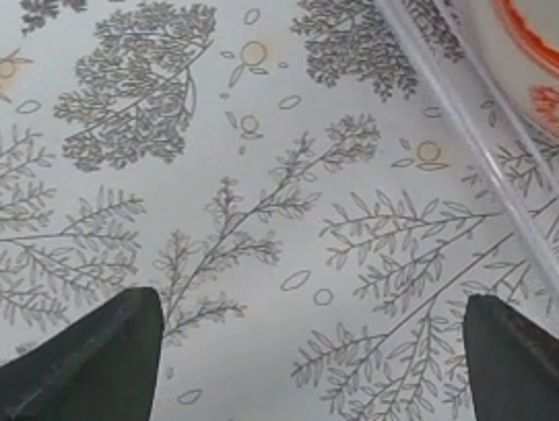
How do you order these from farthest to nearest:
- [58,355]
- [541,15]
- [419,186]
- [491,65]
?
[419,186] → [491,65] → [541,15] → [58,355]

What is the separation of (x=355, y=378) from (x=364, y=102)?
9.6cm

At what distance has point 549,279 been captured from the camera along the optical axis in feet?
0.88

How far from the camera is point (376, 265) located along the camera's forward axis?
0.28 metres

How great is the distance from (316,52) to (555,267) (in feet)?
0.37

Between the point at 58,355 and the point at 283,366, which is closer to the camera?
the point at 58,355

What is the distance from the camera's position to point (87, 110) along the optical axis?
0.30 meters

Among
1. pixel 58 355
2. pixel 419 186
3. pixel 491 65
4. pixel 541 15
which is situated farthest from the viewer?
pixel 419 186

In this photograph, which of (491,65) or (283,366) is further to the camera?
(283,366)

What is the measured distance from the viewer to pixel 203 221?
292 millimetres

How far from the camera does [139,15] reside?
11.92 inches

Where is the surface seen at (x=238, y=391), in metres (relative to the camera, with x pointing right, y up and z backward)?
(-0.014, -0.063, -0.285)

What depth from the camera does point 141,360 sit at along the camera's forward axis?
0.14 m

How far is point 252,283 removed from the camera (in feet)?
0.94

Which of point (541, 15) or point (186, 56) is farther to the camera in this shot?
point (186, 56)

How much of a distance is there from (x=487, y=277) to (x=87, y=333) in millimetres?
181

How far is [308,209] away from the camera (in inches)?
11.23

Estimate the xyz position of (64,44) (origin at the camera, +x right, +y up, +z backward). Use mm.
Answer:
(-80, 62, -307)

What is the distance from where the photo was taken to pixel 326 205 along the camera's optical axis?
284 millimetres

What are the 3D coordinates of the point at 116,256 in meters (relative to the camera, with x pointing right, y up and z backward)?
(-0.059, -0.017, -0.297)

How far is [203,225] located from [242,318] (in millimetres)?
36

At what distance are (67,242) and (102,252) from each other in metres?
0.01

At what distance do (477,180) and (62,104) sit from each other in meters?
0.15
